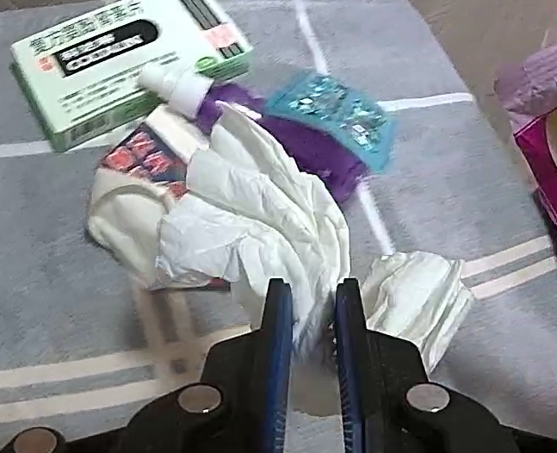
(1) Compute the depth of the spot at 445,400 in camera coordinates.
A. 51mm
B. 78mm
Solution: B
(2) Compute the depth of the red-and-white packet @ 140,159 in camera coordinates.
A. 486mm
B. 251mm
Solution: B
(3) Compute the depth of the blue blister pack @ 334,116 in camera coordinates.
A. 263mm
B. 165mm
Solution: A
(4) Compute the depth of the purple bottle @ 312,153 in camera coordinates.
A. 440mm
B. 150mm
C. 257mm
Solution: C
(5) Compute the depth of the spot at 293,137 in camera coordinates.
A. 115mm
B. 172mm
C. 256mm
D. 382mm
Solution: C
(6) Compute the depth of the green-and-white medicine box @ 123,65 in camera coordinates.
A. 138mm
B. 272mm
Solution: B
